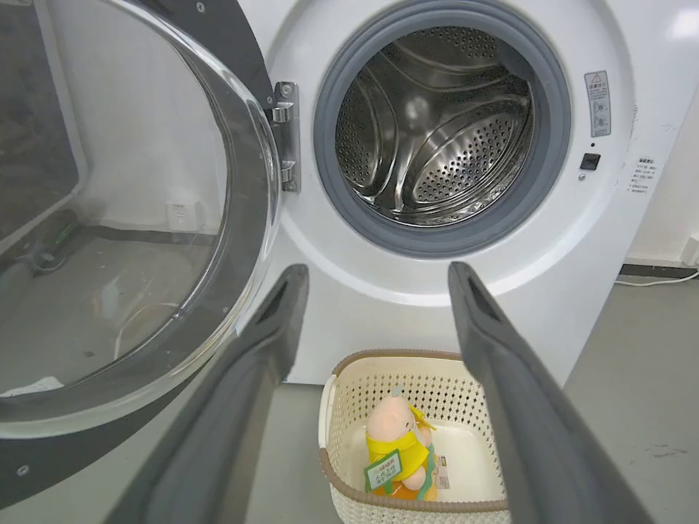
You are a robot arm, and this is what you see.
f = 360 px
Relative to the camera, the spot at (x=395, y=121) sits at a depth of 31.3 inches.
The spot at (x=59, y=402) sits 9.6 inches from the camera.
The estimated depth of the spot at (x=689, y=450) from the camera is 22.9 inches.
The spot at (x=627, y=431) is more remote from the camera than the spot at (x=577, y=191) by 6.2 inches.
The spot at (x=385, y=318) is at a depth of 23.1 inches.
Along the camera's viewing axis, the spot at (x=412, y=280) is 22.3 inches out.
